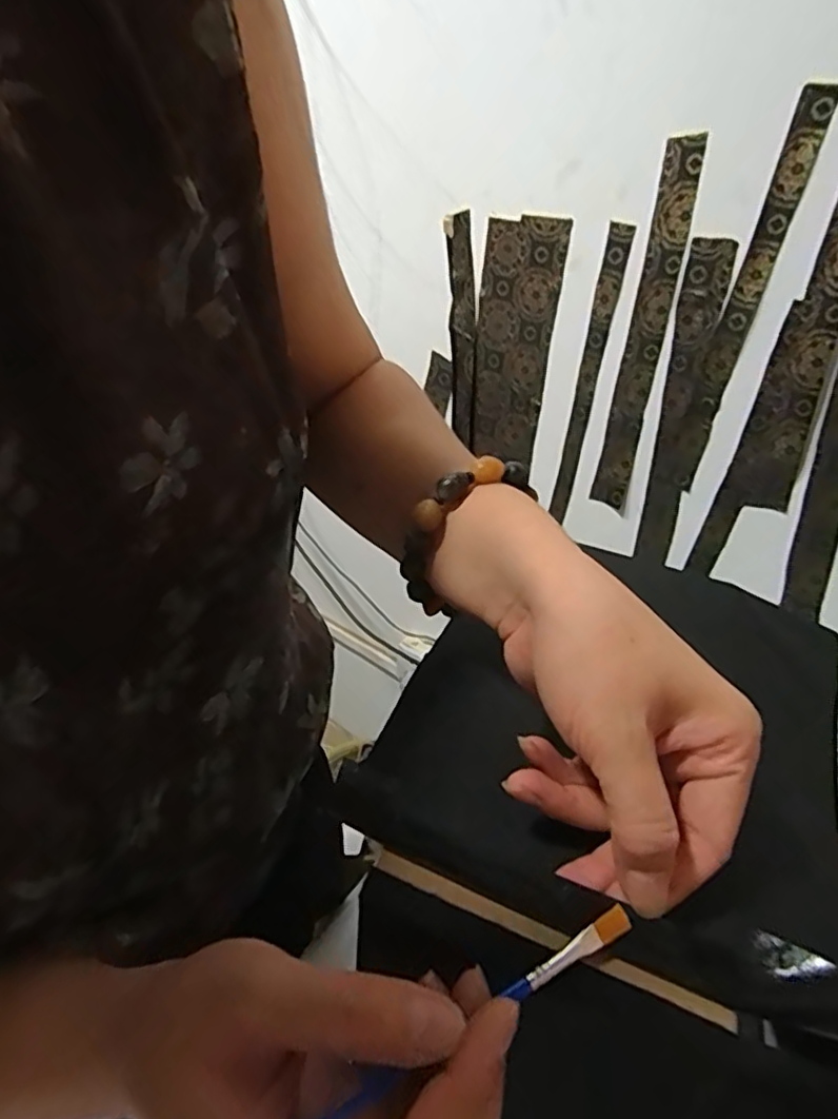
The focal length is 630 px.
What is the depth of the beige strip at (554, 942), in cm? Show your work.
Opposite edges: (374, 856), (737, 1025)
True span: about 13.7 cm
Span in the image = sqrt((737 - 374)^2 + (1025 - 856)^2) = 400 px
Distance = focal length * true span / span in the image = 630 * 13.7 / 400 = 21.6 cm
